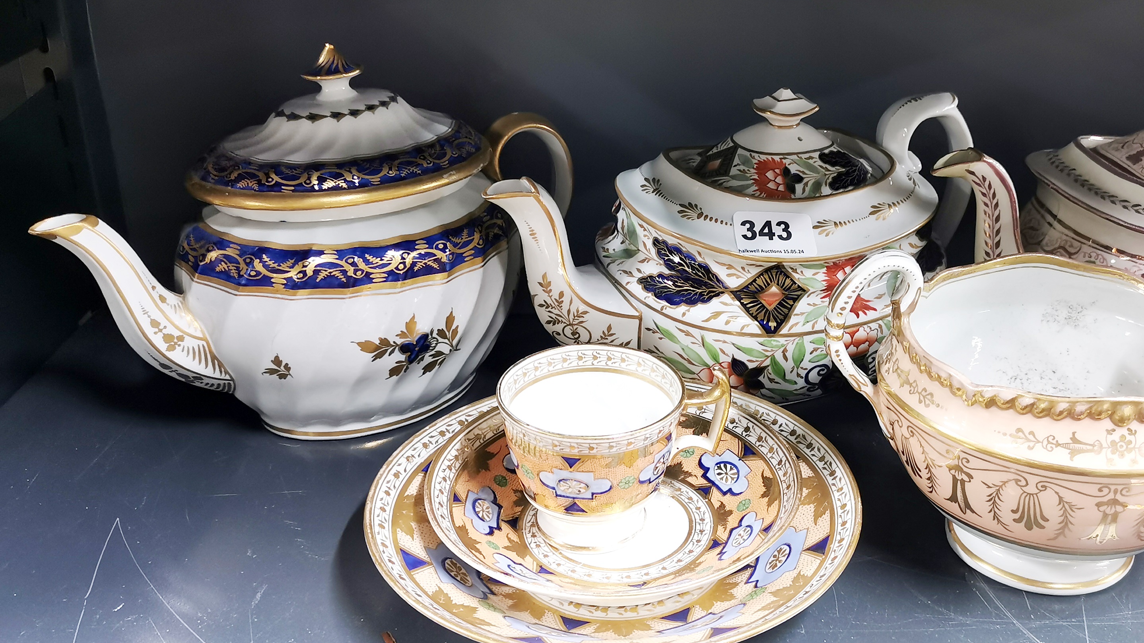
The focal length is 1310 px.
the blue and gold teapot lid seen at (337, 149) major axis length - 13.5 centimetres
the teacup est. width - 8.3 centimetres
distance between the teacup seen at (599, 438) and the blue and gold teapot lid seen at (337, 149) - 19.0 centimetres
